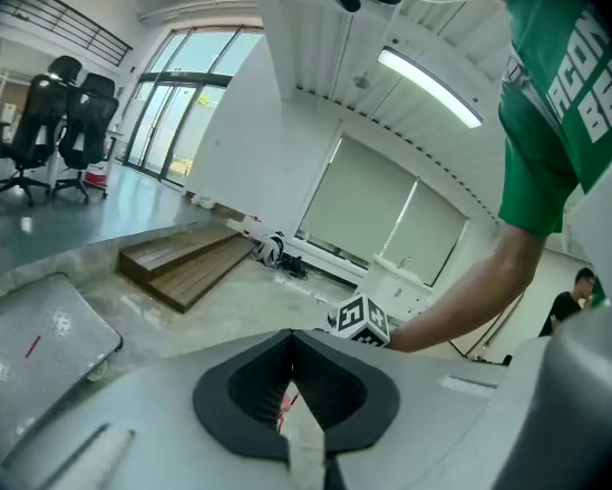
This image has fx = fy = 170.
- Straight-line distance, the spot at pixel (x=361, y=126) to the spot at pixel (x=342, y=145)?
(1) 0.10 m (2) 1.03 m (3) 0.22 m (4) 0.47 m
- 4
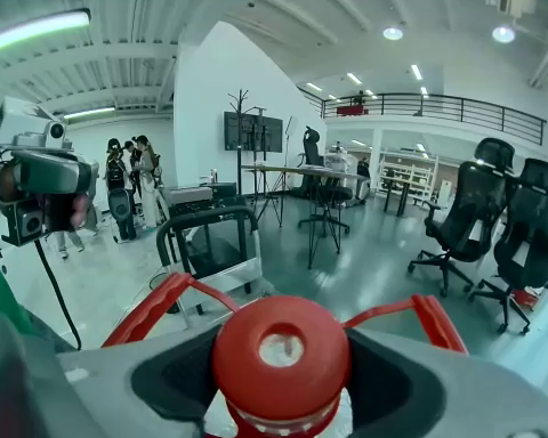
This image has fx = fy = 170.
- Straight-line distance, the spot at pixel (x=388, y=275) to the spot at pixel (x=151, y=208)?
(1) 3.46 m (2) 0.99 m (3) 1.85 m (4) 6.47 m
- 1
